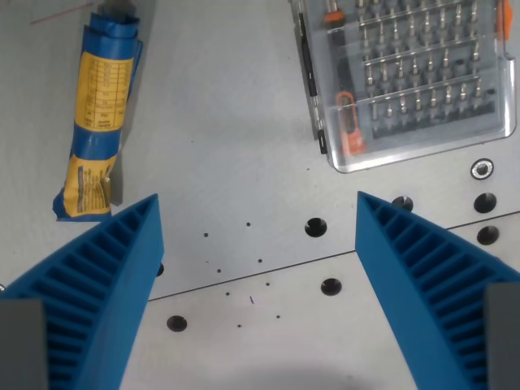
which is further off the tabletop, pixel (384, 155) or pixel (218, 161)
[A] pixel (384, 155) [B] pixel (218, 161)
A
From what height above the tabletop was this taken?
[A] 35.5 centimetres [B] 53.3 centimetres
A
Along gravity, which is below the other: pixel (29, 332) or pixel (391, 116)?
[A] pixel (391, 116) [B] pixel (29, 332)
A
